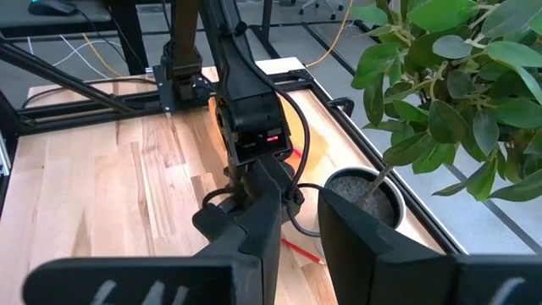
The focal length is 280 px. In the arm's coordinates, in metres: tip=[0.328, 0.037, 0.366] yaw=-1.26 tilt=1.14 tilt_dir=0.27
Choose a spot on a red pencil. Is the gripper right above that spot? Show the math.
Red pencil: at (311, 257)
Spot straight below the gripper: below the picture
Offset right in the picture ≈ 0.084 m
Offset up in the picture ≈ 0.145 m
Picture right, in the arm's axes = (cos(yaw), sin(yaw)) = (cos(-1.26), sin(-1.26)) = (0.306, -0.952)
Picture up, in the arm's axes = (-sin(yaw), cos(yaw)) = (0.952, 0.306)
Move = offset right × picture right + offset up × picture up = 0.084 × (0.306, -0.952) + 0.145 × (0.952, 0.306) = (0.164, -0.036) m
New position = tip + move = (0.328, 0.037) + (0.164, -0.036) = (0.492, 0.001) m
Distance to move = √(0.164² + (-0.036)²) = 0.168 m
Lined up (within 0.02 m)? 0.168 ≥ 0.02, so no
